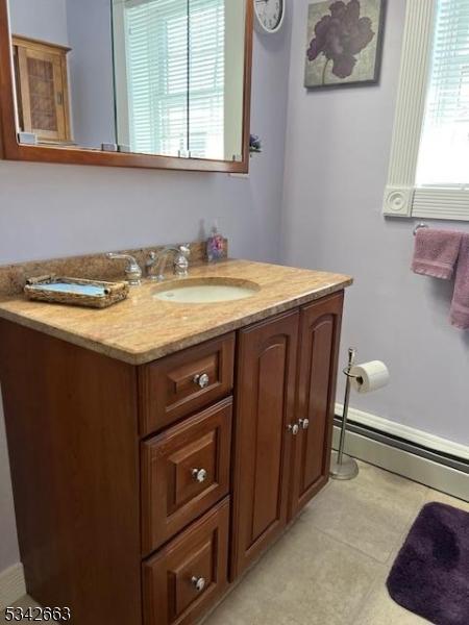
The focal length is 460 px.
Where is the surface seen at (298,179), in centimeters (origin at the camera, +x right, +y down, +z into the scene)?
(29, -59, 206)

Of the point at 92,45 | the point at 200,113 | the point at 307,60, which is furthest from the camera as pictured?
the point at 307,60

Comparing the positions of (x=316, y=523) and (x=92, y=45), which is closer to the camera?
(x=92, y=45)

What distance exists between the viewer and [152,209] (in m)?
1.50

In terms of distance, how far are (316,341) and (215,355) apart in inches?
20.0

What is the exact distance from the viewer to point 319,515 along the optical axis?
174 cm

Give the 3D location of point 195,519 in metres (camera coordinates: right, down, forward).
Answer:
(-0.09, 0.49, 1.09)

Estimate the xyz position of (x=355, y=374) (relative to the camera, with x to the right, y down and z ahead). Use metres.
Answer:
(0.48, 0.24, 1.81)

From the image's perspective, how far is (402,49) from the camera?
5.52 ft

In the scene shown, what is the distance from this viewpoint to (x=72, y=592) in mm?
1181

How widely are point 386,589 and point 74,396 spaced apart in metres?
1.13

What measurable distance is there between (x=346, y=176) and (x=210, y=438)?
4.33ft

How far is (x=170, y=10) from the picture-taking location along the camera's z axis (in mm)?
1394

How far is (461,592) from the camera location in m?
1.41

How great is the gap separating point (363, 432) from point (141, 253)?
1.26 meters

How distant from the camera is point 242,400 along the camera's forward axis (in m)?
1.15

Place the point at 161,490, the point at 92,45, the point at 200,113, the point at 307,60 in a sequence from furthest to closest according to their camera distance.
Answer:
the point at 307,60, the point at 200,113, the point at 92,45, the point at 161,490

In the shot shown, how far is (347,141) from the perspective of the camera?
1.90 metres

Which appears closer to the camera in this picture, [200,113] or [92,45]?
[92,45]

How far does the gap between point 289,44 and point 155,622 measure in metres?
2.05

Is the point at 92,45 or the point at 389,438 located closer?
the point at 92,45

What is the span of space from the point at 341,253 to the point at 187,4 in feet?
3.60

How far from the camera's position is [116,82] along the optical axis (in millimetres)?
1251
